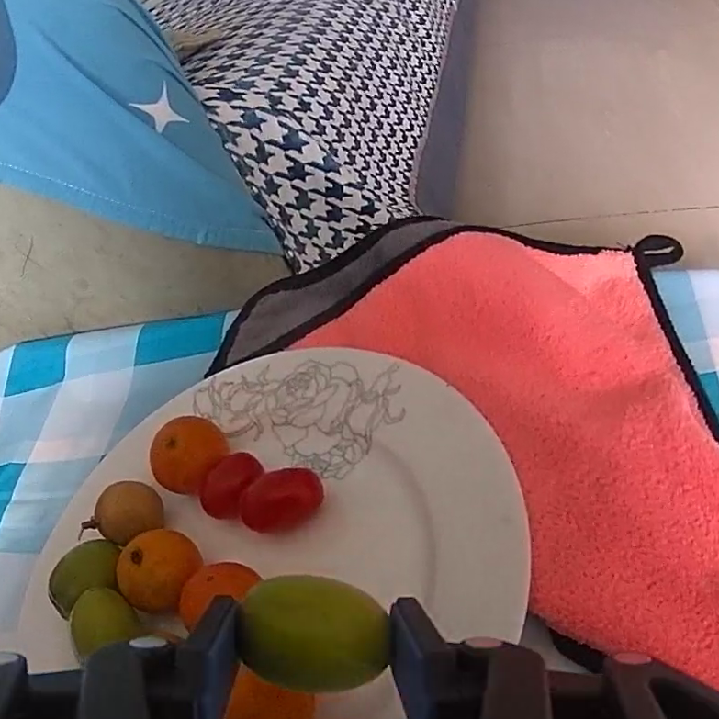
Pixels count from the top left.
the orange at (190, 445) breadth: 26 millimeters
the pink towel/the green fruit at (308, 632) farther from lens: The pink towel
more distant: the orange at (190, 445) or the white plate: The orange
